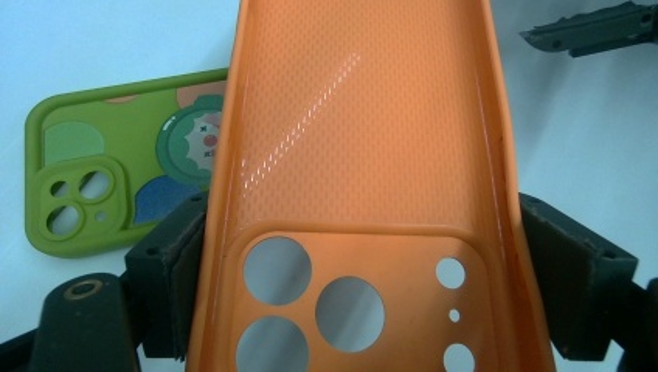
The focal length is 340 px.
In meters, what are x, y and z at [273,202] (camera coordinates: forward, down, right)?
(0.082, 0.004, -0.013)

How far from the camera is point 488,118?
0.288 feet

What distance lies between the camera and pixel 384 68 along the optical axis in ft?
0.315

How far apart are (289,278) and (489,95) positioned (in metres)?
0.106

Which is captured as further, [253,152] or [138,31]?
[138,31]

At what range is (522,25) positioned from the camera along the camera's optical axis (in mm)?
203

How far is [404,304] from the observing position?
75 millimetres

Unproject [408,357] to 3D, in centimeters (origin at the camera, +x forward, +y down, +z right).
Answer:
(7.2, 3.7, 1.8)

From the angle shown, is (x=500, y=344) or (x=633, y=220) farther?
(x=633, y=220)

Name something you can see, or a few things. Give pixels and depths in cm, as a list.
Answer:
- green phone case (117, 169): 14.3 cm
- orange case (365, 179): 8.5 cm

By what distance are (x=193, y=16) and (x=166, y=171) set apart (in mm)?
97

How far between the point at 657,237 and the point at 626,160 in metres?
0.042

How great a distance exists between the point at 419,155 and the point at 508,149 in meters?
0.021

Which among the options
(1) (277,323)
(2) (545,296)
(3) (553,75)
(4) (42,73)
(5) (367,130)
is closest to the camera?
(2) (545,296)

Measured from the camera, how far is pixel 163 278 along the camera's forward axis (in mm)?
58

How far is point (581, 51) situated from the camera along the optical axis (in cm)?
13.1

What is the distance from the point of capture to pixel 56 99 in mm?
151

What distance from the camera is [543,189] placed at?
6.72 inches
